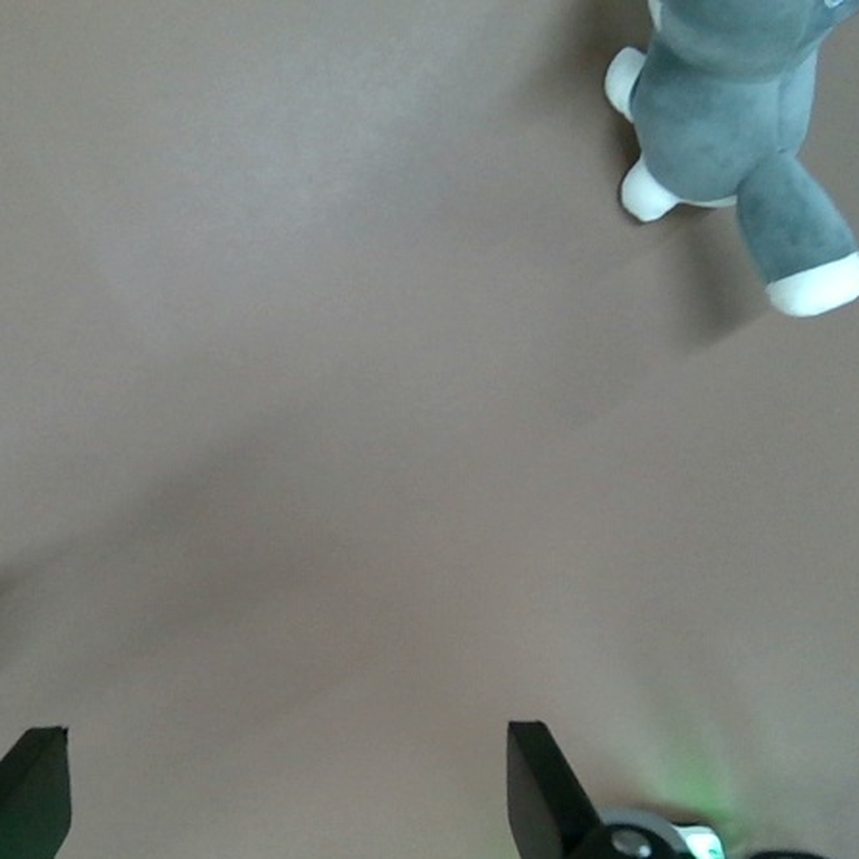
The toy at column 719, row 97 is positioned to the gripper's right.
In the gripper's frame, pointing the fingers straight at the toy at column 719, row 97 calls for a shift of 0.231 m to the right and 0.237 m up.
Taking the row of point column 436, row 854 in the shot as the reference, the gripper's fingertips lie above it.
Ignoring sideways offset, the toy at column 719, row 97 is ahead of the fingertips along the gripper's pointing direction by 0.281 m.
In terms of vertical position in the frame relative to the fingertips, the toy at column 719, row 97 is further up.
